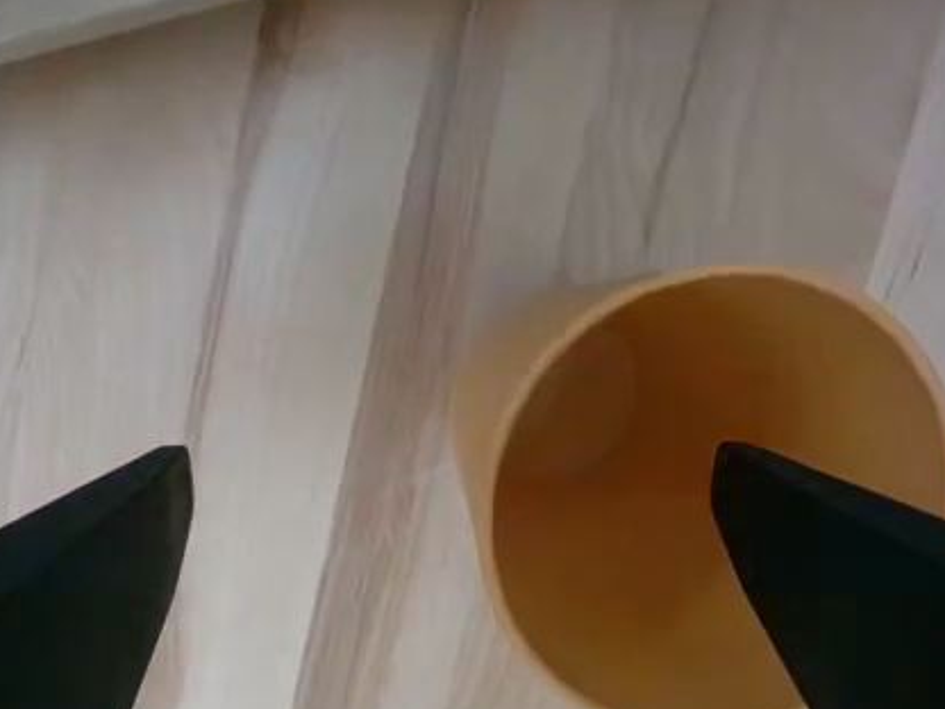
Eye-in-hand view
| the orange cup at (x=623, y=519) offset left or right of the gripper | right 0.049 meters |
| forward gap from fingertips along the gripper's axis to the orange cup at (x=623, y=519) | 0.065 meters |
| the orange cup at (x=623, y=519) up/down from approach axis (gripper frame) | down 0.048 meters |
